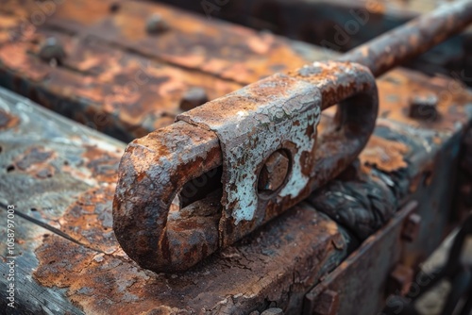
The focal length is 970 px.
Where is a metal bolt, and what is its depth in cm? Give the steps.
Position in the image: (274, 172)
Edge pixels: (263, 190), (284, 151)
Span in pixels = √((284 − 263)² + (190 − 151)²) = 44 px
Physical span ≈ 2.3 cm
Depth = focal length × physical span / span in pixels = 970 × 2.3 / 44 = 50.7 cm
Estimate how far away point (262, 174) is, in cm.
49.3
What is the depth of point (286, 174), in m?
0.51
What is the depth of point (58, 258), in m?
0.49
